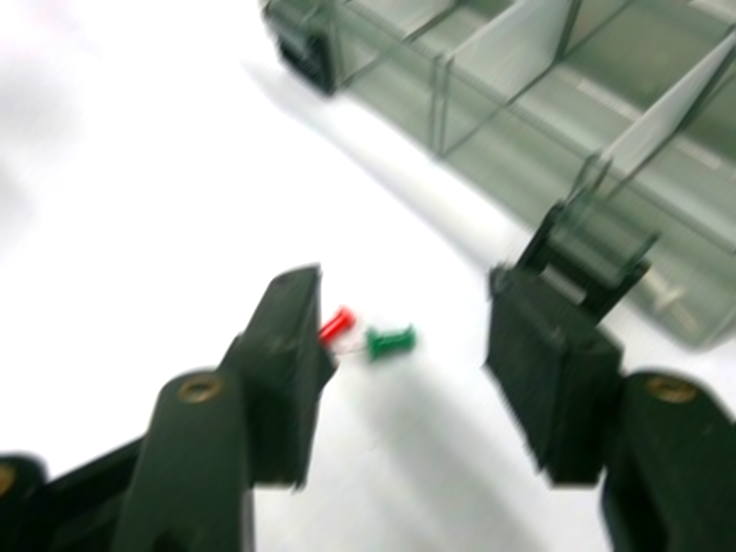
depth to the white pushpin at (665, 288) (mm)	122
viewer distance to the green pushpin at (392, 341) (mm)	134
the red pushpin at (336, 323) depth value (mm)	138
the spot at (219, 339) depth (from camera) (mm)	144
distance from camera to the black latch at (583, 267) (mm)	126
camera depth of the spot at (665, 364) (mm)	133
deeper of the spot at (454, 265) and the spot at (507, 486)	spot at (454, 265)
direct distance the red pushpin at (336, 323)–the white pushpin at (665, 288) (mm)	83
